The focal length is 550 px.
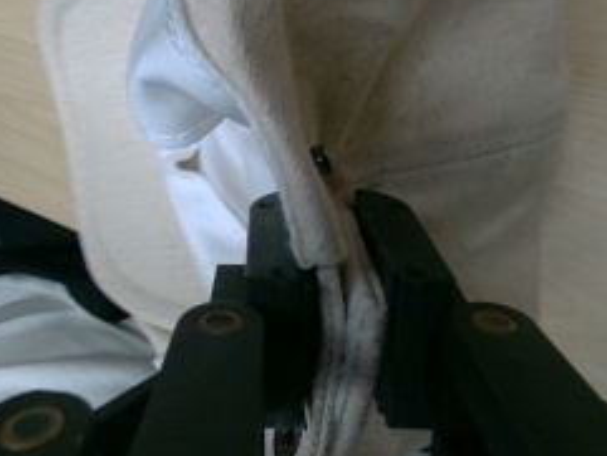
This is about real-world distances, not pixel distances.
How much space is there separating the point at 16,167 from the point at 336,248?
31.0 centimetres

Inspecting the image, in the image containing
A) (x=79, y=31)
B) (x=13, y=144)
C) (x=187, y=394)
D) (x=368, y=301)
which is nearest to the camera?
(x=187, y=394)

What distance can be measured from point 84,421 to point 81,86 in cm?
25.7

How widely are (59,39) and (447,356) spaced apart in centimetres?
27.1

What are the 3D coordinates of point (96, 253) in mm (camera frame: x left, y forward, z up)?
(119, 309, -14)

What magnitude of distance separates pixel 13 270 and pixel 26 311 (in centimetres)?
5.2

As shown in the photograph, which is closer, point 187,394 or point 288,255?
point 187,394

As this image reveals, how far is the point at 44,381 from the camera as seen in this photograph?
0.386 metres

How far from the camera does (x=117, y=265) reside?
0.306 metres

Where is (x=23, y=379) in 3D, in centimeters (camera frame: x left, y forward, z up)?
(20.0, 38.5, -10.8)

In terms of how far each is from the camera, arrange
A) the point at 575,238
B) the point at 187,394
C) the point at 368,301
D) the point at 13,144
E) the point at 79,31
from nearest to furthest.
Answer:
the point at 187,394, the point at 368,301, the point at 575,238, the point at 79,31, the point at 13,144

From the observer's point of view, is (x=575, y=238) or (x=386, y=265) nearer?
(x=386, y=265)

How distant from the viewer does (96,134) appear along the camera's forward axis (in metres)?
0.285

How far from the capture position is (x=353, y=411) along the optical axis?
8.6 centimetres

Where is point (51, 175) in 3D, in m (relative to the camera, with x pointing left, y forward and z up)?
(0.151, 0.319, 0.032)

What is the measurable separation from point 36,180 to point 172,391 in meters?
0.309

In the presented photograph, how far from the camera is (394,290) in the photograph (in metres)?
0.081

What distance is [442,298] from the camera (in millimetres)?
80

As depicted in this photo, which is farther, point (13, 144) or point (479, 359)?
point (13, 144)

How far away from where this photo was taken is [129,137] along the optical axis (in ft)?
0.912

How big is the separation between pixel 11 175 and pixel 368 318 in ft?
1.056

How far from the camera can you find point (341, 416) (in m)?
0.086

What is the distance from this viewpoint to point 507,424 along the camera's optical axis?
5.9 centimetres
